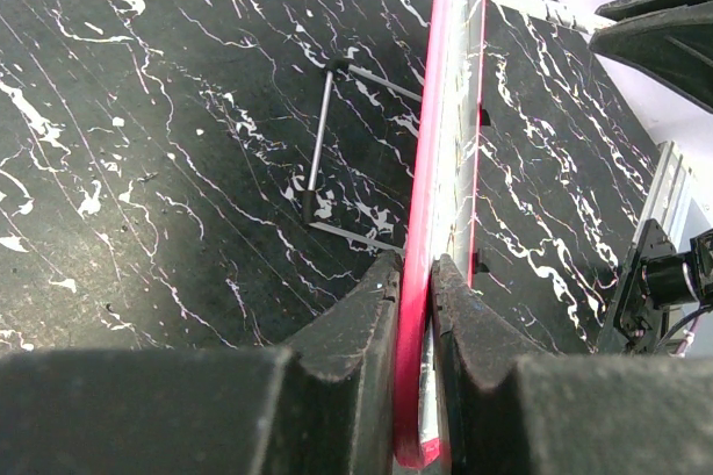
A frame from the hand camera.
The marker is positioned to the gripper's right.
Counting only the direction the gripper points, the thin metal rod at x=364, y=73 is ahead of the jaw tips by 28.8 cm.
